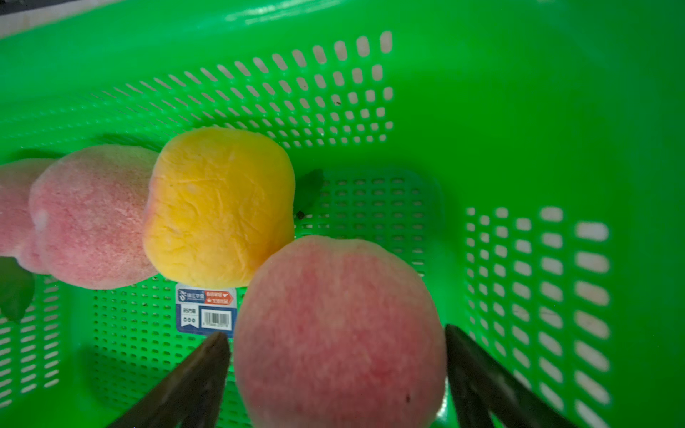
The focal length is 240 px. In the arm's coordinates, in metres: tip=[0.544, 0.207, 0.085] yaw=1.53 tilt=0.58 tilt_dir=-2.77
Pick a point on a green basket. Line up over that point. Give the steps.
Green basket: at (441, 77)
Where the gripper would land: (336, 344)
Gap right in the picture: about 0.037 m
Gap up in the picture: about 0.090 m
Picture right, in the arm's axes = (cos(yaw), sin(yaw)) = (cos(1.53), sin(1.53)) = (0.041, 0.999)
Picture up, in the arm's axes = (-sin(yaw), cos(yaw)) = (-0.999, 0.041)
Move = gap right * picture right + gap up * picture up = 0.037 * (0.041, 0.999) + 0.090 * (-0.999, 0.041) = (-0.088, 0.041) m
Goal = tip + move = (0.544, 0.207) + (-0.088, 0.041) = (0.456, 0.248) m
Distance to move = sqrt((-0.088)^2 + 0.041^2) = 0.097 m
Lined up before moving (within 0.02 m)? 0.097 >= 0.02, so no
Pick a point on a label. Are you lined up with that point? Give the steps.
Label: at (205, 308)
Where the gripper would land: (336, 344)
Gap right in the picture: about -0.114 m
Gap up in the picture: about -0.015 m (as if seen from straight overhead; perspective puts the point's pixel above the landing spot)
Picture right, in the arm's axes = (cos(yaw), sin(yaw)) = (cos(1.53), sin(1.53)) = (0.041, 0.999)
Picture up, in the arm's axes = (-sin(yaw), cos(yaw)) = (-0.999, 0.041)
Move = gap right * picture right + gap up * picture up = -0.114 * (0.041, 0.999) + (-0.015) * (-0.999, 0.041) = (0.010, -0.115) m
Goal = tip + move = (0.544, 0.207) + (0.010, -0.115) = (0.554, 0.092) m
Distance to move = sqrt(0.010^2 + (-0.115)^2) = 0.115 m
Lined up (within 0.02 m)? 0.115 >= 0.02, so no
